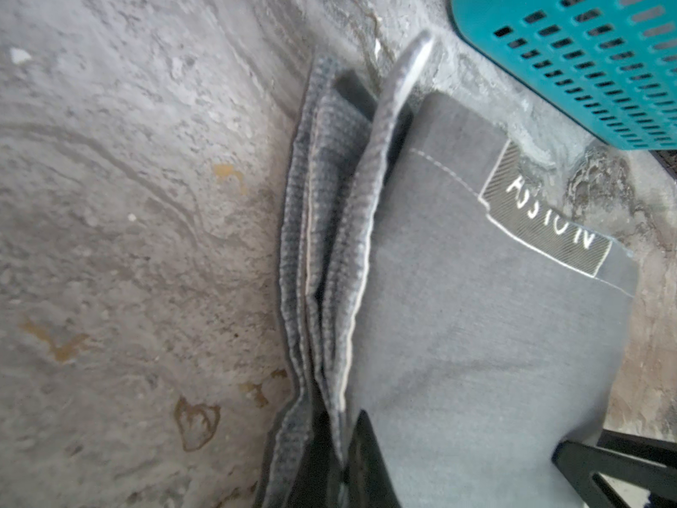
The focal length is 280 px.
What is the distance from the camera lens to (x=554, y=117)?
17.7 centimetres

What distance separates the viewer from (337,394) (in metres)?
0.08

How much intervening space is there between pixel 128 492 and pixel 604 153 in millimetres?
317

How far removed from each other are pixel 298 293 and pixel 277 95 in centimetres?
6.4

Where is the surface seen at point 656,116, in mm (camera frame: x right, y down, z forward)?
(176, -72, 154)

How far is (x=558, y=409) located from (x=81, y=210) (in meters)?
0.22

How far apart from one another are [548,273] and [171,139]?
17.9cm

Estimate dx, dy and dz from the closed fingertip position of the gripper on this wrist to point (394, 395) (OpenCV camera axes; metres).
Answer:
(0.019, 0.000, 0.015)

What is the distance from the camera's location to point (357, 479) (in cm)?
6.4

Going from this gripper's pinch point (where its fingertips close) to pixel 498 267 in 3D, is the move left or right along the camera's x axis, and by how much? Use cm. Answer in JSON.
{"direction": "right", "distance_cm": 6.8}

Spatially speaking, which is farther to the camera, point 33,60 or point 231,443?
point 231,443

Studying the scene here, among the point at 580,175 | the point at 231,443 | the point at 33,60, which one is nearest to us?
the point at 33,60

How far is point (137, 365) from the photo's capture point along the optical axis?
0.08m

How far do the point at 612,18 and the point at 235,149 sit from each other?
0.459ft

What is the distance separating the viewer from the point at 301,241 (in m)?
0.10

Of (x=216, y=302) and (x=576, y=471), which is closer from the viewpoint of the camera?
(x=216, y=302)

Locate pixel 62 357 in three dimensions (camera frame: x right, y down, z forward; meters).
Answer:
(-0.072, 0.025, 0.076)

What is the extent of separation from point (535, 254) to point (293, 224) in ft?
0.41

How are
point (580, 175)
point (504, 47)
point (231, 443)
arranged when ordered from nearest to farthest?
point (231, 443) < point (504, 47) < point (580, 175)

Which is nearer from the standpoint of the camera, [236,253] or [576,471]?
[236,253]

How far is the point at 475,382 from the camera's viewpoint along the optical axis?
12.0 cm

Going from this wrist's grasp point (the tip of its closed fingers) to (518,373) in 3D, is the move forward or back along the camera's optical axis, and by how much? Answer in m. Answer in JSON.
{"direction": "forward", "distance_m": 0.036}

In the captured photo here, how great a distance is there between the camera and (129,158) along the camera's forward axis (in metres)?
0.08

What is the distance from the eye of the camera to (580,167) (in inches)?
7.55

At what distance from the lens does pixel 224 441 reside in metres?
0.09

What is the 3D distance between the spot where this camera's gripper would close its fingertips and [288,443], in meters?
0.02

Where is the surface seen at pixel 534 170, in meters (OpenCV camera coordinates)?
(0.117, -0.047, 0.167)
